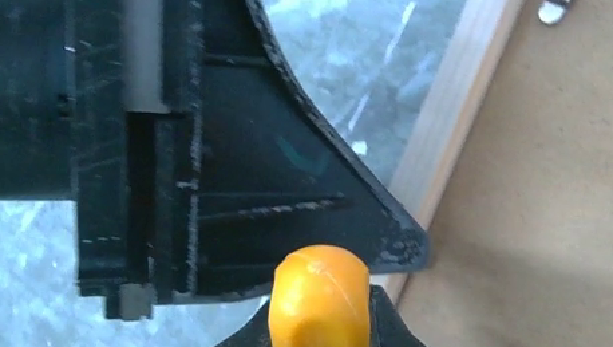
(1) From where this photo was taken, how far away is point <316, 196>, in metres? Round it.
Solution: 0.17
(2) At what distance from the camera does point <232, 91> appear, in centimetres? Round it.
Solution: 15
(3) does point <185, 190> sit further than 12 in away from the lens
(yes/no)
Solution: No
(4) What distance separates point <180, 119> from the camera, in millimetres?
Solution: 133
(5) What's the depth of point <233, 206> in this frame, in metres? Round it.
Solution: 0.16
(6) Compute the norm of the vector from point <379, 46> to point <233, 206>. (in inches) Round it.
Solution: 4
